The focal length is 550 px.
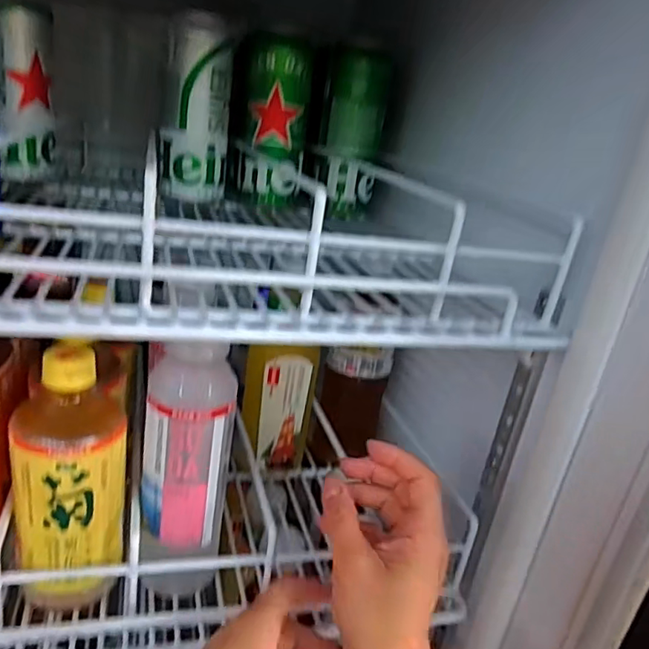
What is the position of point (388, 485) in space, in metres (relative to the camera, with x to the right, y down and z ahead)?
(0.041, 0.105, 0.365)

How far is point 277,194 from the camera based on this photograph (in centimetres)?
55.3

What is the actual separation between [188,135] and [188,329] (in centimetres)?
30.8

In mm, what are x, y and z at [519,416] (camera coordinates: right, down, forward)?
(134, 64, 395)

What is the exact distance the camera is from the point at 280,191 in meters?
0.553

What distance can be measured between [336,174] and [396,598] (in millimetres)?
400

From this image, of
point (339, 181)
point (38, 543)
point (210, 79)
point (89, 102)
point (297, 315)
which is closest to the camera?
point (297, 315)

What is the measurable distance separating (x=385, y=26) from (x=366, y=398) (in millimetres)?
367

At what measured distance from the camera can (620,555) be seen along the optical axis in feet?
1.068

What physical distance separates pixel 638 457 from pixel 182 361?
263 millimetres

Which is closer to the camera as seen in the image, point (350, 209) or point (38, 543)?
point (38, 543)

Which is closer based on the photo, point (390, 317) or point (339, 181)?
point (390, 317)

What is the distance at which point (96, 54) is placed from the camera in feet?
2.064

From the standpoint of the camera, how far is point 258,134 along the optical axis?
0.529m

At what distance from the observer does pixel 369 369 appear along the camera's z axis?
1.701 feet

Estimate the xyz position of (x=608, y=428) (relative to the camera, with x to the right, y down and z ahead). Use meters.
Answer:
(0.161, 0.060, 0.328)

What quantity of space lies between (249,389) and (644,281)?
1.072ft

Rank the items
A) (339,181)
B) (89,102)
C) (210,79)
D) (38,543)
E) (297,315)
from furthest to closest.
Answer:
(89,102) > (339,181) > (210,79) > (38,543) > (297,315)

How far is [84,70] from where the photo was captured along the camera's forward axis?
2.059 ft

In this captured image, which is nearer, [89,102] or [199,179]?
[199,179]

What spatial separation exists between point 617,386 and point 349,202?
1.081 ft

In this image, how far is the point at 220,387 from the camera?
1.136ft

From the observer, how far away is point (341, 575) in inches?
12.37
